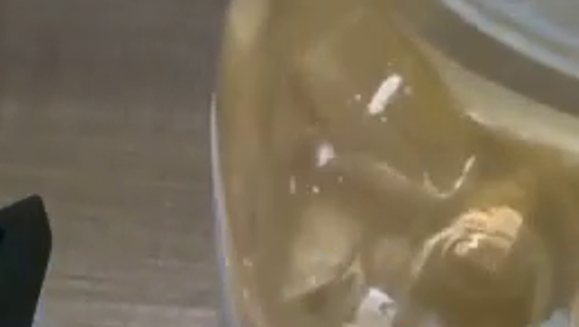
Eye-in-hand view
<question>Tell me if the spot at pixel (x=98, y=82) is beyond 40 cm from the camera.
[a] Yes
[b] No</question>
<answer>b</answer>
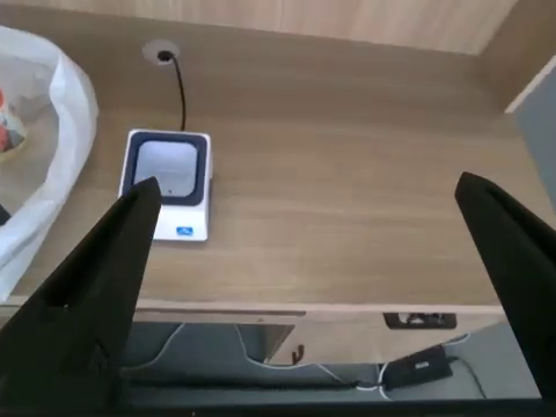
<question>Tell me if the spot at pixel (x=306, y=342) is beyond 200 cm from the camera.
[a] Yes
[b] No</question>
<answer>b</answer>
